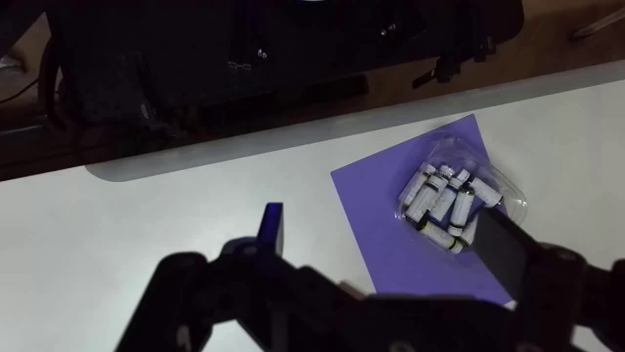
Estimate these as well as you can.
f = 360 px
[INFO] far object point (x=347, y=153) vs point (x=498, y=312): point (x=347, y=153)
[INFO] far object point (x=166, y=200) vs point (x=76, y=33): point (x=76, y=33)
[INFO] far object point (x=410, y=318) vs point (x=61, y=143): point (x=61, y=143)
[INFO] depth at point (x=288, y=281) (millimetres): 93
